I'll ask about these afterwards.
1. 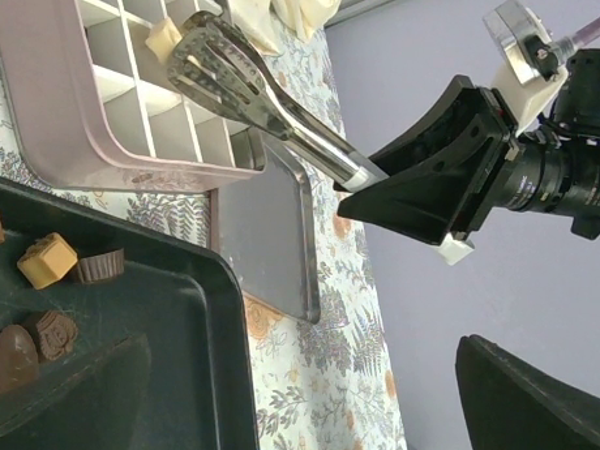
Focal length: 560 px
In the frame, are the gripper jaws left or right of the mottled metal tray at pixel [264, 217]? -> right
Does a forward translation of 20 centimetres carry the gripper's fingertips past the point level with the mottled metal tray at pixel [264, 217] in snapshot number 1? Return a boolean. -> false
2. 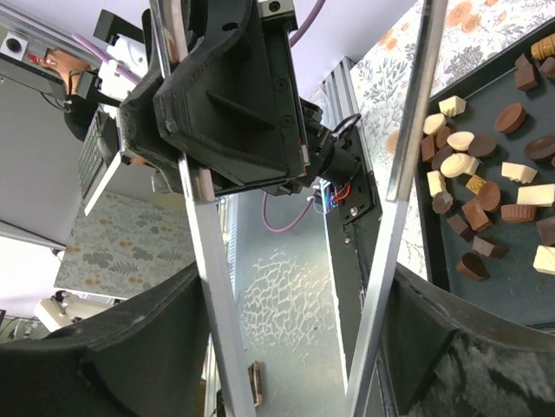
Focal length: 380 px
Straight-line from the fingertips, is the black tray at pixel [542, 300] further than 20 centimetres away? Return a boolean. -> true
